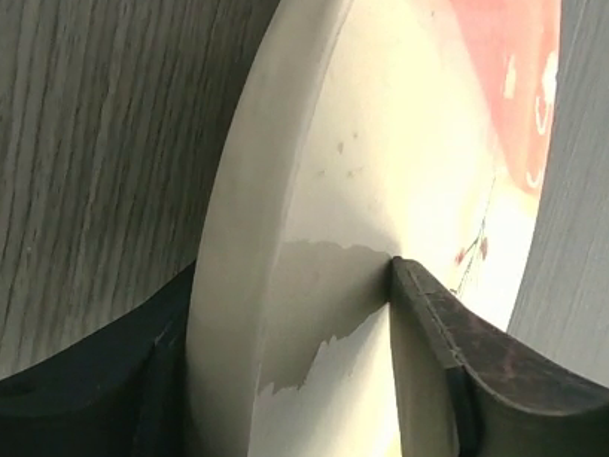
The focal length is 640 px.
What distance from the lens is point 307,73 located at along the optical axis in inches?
3.44

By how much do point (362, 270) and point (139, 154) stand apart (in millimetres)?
56

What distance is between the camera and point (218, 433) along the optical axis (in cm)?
9.3

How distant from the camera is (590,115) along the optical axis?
305 millimetres

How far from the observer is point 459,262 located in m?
0.203

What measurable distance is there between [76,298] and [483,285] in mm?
138

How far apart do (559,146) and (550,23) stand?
10.5cm

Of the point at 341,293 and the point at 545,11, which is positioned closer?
the point at 341,293

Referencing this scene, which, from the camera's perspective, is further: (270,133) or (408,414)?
(408,414)

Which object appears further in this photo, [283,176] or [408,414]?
[408,414]

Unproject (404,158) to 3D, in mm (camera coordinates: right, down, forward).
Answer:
(24, -17, 152)

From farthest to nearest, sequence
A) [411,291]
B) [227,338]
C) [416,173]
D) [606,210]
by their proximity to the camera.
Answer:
[606,210] > [416,173] > [411,291] > [227,338]

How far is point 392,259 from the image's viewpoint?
0.485 ft

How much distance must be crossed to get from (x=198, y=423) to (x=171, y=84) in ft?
0.255

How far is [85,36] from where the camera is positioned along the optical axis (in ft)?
0.411

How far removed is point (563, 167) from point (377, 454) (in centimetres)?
19.1

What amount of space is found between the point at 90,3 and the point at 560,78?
0.698ft

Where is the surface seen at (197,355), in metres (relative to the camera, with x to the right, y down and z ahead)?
(-0.015, 0.018, 0.093)

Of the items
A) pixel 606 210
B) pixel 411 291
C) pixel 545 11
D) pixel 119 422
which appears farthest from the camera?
pixel 606 210

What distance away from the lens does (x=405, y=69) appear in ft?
0.471

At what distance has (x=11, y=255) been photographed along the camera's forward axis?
0.130 m

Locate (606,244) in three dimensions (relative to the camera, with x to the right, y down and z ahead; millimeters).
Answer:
(180, 10, 379)

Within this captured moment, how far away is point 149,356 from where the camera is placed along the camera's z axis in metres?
0.089
